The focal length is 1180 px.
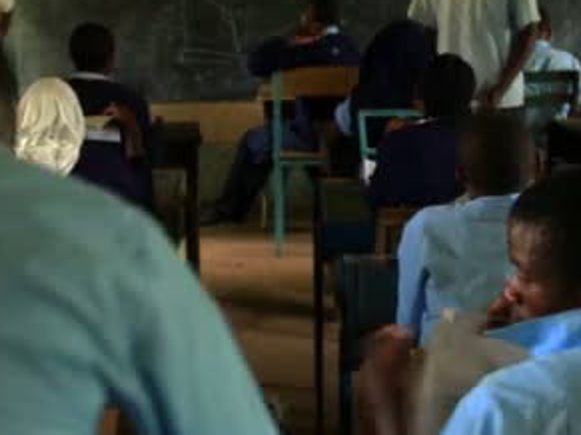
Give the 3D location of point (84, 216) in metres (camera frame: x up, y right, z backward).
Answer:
(0.00, -0.13, -0.77)

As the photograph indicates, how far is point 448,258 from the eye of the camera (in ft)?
7.27

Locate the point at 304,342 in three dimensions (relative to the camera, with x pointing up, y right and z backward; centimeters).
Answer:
(-46, 5, -439)

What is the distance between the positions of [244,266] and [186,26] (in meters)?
1.73

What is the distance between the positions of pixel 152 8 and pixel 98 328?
19.7 ft

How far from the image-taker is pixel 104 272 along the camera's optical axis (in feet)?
2.49

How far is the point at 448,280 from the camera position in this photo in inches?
87.2

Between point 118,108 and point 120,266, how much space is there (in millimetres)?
3179

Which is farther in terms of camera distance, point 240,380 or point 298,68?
point 298,68

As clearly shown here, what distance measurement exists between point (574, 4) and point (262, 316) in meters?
3.08

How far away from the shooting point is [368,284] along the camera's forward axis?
8.66 feet

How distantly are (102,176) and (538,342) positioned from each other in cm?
250

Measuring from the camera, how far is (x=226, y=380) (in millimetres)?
823

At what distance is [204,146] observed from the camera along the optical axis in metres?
6.81

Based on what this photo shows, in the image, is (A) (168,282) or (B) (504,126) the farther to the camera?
(B) (504,126)

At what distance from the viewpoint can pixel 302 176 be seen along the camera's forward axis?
22.5ft

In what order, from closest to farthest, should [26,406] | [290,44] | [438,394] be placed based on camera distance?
1. [26,406]
2. [438,394]
3. [290,44]

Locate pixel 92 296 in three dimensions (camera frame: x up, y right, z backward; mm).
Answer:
(-50, -125, -754)

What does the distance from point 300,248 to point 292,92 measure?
35.7 inches

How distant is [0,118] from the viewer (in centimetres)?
92

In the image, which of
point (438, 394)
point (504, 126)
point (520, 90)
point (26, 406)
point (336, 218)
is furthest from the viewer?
point (520, 90)

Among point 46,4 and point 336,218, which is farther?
point 46,4

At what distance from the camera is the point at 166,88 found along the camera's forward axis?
6704 mm
